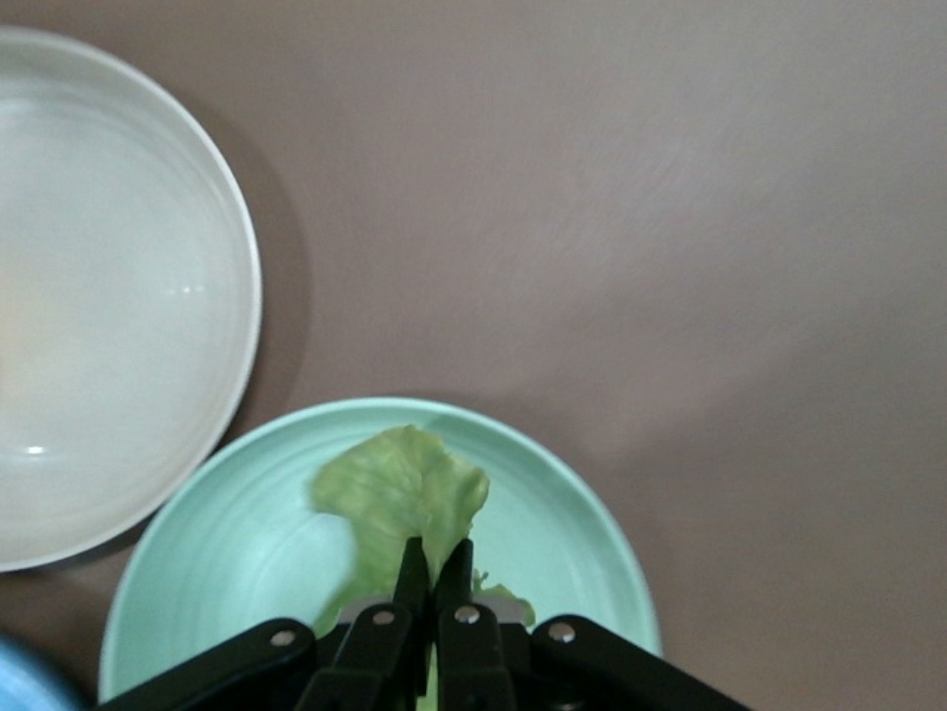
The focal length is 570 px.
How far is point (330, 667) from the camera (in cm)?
9.4
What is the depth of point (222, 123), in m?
0.238
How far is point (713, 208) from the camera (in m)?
0.235
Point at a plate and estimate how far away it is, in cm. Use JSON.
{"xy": [129, 262], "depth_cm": 23.1}
